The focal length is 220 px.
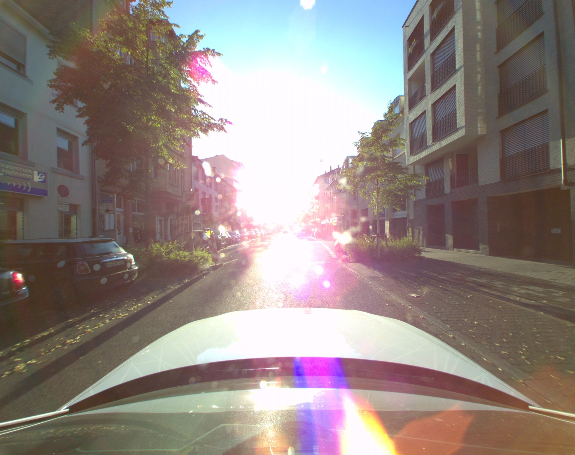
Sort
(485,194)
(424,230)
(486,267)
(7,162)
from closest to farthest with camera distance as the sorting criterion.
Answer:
(486,267)
(7,162)
(485,194)
(424,230)

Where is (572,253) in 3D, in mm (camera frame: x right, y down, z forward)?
(9438, 903, 7222)

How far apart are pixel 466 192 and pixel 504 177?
1.95 m

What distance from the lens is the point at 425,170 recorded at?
14807 mm

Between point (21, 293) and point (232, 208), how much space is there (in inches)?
1557

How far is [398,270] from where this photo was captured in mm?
7455

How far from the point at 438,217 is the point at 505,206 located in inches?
169

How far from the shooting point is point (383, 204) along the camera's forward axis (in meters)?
10.1

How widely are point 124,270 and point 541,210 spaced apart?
17.0 meters

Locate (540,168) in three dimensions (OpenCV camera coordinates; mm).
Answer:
(9419, -2161, 8153)

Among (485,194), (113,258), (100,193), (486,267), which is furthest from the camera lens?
(100,193)

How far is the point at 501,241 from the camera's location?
1026cm

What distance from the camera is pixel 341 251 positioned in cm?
1331

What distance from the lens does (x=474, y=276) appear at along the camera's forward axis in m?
6.29

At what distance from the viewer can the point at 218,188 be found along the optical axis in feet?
111

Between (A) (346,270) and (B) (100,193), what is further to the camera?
(B) (100,193)

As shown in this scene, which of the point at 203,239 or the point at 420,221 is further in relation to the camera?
the point at 420,221

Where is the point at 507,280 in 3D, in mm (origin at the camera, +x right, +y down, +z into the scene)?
(5817, 1446, 5805)

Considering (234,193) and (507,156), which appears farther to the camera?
(234,193)

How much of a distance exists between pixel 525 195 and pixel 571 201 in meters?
2.89

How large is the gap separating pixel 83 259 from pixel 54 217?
8.26 metres

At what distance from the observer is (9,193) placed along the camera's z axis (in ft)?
26.4

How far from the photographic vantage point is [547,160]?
7.89 metres
